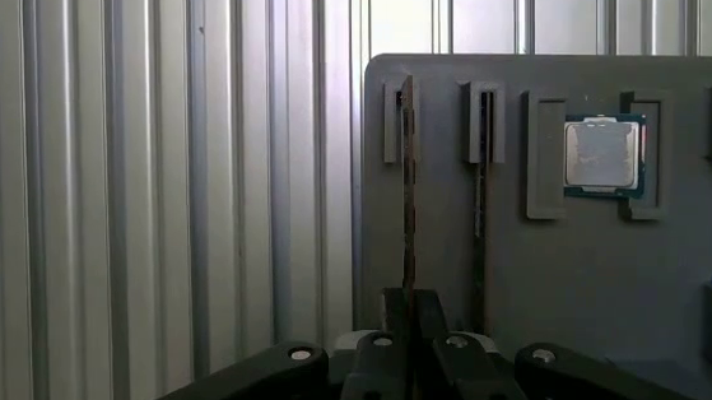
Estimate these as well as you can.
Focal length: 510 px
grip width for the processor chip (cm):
3.3
